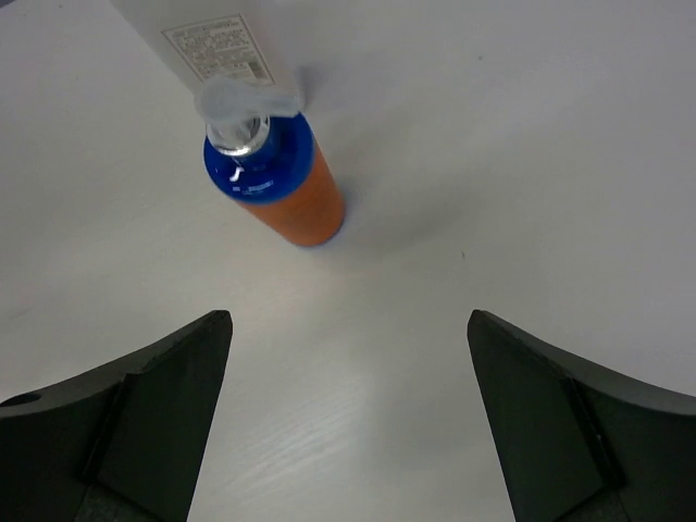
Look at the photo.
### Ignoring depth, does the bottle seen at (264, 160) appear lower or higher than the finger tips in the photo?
higher

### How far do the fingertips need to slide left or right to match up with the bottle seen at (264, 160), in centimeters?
3.6 left

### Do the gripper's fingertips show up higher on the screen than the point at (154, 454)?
yes

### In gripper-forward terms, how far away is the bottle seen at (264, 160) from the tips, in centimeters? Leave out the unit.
7.4

